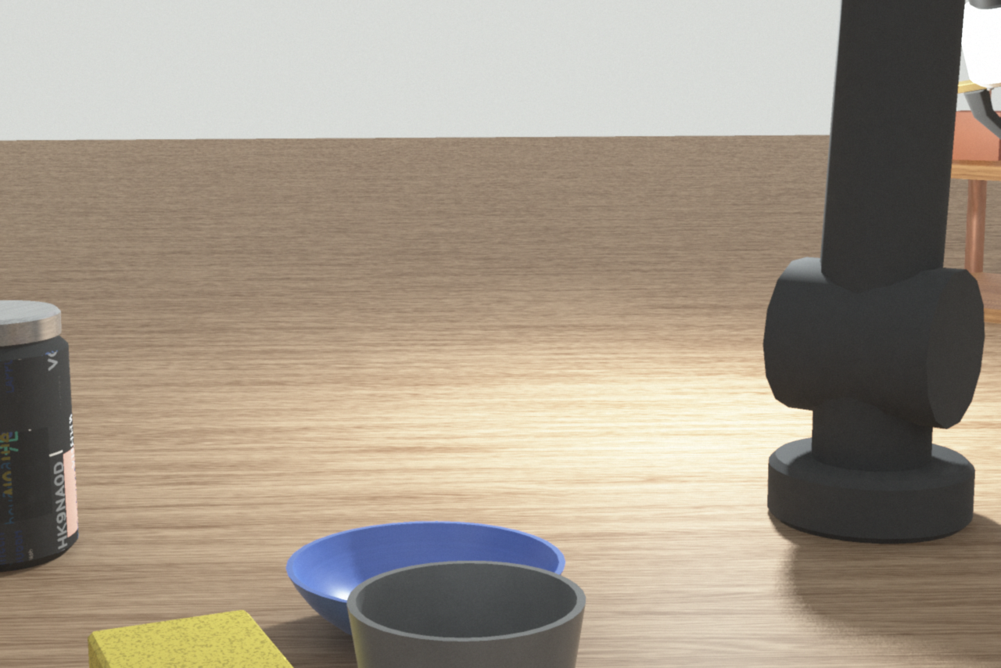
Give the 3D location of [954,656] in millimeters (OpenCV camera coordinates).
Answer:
(201, 143, 707)

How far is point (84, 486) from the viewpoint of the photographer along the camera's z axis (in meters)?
0.99

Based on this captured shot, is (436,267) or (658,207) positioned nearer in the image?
(436,267)

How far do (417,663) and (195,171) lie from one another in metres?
3.24

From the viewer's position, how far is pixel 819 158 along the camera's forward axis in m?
3.99

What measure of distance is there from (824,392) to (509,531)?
0.21 meters

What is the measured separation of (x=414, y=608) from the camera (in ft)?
1.88

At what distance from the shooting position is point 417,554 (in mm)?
794

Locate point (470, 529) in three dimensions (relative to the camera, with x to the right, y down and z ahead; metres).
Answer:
(-0.015, 0.098, 0.796)

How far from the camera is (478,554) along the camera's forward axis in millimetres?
789

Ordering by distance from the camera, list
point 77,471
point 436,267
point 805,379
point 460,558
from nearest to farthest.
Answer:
point 460,558
point 805,379
point 77,471
point 436,267

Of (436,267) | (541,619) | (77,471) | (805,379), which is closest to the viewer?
(541,619)

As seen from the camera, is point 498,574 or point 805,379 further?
point 805,379

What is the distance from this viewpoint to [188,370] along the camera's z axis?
135.5 cm

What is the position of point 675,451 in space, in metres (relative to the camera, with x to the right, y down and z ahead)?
(0.117, 0.079, 1.072)

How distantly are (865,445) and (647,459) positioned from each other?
0.656 ft

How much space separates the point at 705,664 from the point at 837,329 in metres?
0.24

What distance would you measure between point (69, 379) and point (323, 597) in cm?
23.6

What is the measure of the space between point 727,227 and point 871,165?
5.188ft

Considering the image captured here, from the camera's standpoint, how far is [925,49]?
85.8 centimetres

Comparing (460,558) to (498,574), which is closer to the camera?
(498,574)

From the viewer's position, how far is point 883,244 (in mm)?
867

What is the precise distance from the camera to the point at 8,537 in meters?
0.82
